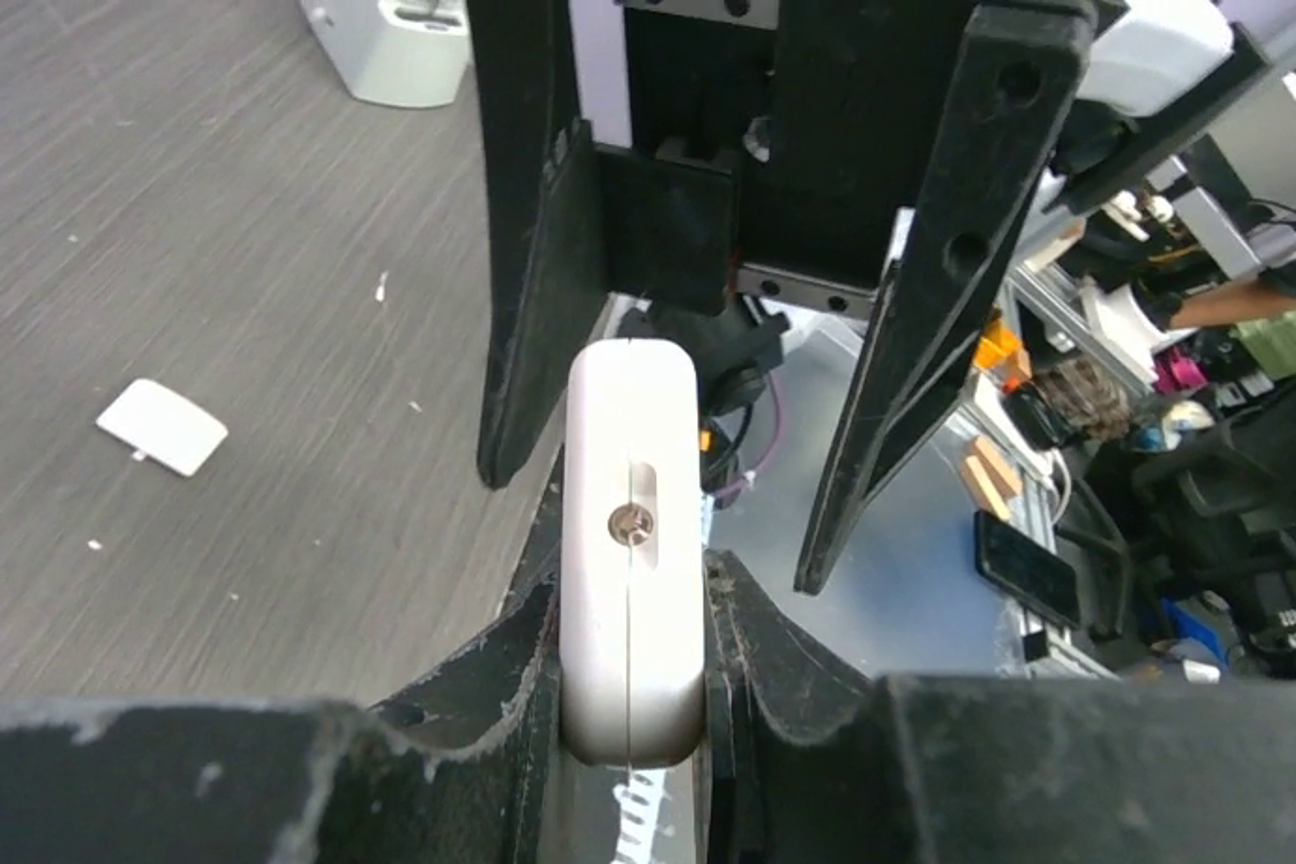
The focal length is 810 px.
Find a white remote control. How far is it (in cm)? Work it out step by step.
Pixel: (632, 482)
Edges: (632, 340), (632, 765)
Size in pixels = 765 − 340 = 425 px
True size ≈ 5.2 cm
Distance = focal length × true size / size in pixels = 810 × 5.2 / 425 = 9.9 cm
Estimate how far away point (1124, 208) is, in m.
1.229
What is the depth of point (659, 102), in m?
0.197
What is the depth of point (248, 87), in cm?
54.1
